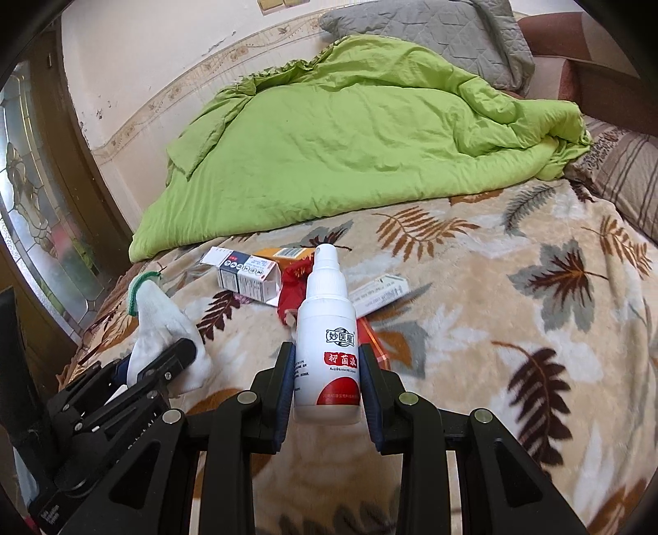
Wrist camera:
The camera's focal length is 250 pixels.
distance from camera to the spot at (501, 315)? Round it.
19 cm.
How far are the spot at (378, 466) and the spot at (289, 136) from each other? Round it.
58 cm.
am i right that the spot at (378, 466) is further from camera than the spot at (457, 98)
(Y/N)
N.
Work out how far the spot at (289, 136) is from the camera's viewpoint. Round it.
49 cm.
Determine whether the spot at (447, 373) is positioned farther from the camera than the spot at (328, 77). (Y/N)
N.
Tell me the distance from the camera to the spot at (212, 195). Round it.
50 cm.
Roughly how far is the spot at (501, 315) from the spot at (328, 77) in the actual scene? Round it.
72 cm.
